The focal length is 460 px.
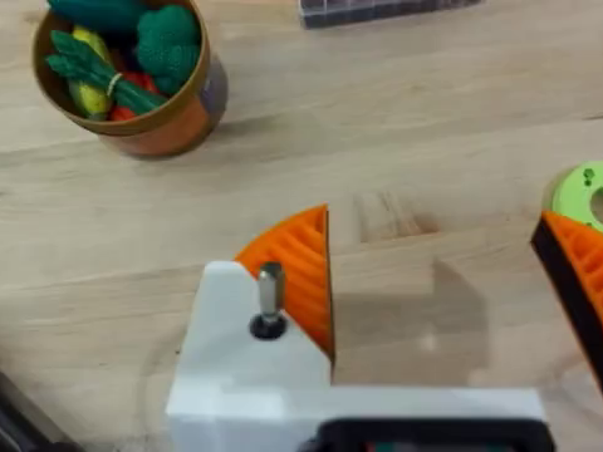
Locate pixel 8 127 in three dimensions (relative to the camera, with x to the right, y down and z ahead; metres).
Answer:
(-0.242, -0.081, 0.387)

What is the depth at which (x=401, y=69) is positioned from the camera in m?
0.397

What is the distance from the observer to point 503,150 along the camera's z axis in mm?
381

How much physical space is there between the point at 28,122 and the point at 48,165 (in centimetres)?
4.1

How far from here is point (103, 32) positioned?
324 mm

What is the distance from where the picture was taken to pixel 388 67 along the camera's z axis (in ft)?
1.297

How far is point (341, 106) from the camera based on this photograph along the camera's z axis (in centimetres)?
38.6

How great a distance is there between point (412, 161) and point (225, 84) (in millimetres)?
169

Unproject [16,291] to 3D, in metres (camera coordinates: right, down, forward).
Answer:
(-0.221, 0.051, 0.364)

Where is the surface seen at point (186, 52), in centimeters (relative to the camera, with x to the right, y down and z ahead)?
(-7.8, -11.9, 31.7)

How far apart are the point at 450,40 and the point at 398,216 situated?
0.549ft

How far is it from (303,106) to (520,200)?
0.195 meters

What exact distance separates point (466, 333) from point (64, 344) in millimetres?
305

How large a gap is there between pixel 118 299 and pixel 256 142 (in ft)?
0.544

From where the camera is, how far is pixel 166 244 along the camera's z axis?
367 mm

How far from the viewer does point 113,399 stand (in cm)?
34.4

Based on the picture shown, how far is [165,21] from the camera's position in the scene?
310mm

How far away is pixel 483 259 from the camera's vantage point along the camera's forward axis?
0.354 meters
